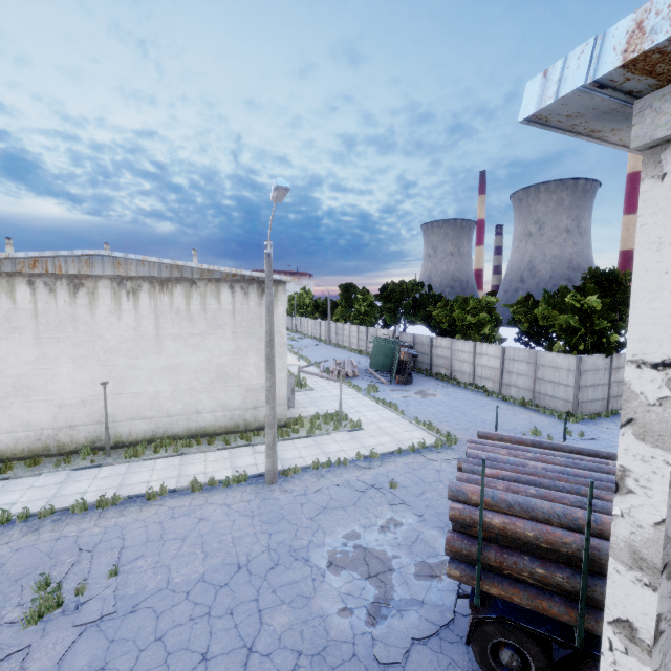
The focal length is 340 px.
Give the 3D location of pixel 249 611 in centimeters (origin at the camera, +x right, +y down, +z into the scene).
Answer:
(-190, 607, 738)

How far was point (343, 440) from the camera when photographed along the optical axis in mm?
16688

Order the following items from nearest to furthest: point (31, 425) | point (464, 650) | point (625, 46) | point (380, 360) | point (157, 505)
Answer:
point (625, 46), point (464, 650), point (157, 505), point (31, 425), point (380, 360)

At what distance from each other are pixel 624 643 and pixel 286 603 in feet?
23.5

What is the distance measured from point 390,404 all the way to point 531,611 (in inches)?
627

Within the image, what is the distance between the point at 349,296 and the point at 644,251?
56196 mm

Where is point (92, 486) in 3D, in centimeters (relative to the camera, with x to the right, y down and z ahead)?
(-895, 558, 1237)

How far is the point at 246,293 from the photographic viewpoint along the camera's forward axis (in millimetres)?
17109

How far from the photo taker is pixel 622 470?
7.98ft

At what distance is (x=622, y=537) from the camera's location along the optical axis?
2.45 meters

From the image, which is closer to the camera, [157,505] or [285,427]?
[157,505]

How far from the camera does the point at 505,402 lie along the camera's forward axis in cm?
2358

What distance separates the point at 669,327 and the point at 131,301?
17.5 m

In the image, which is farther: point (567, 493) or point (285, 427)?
point (285, 427)

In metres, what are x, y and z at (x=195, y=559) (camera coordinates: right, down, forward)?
(-3.71, 5.93, 8.88)

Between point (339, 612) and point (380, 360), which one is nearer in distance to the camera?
point (339, 612)

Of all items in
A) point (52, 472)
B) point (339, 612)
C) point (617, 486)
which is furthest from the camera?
point (52, 472)

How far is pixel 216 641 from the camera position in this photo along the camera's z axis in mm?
6727

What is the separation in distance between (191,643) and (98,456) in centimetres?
1119

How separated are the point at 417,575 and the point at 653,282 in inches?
348

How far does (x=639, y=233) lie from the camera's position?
7.55 feet

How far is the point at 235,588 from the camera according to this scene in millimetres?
7973

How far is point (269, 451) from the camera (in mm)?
12438
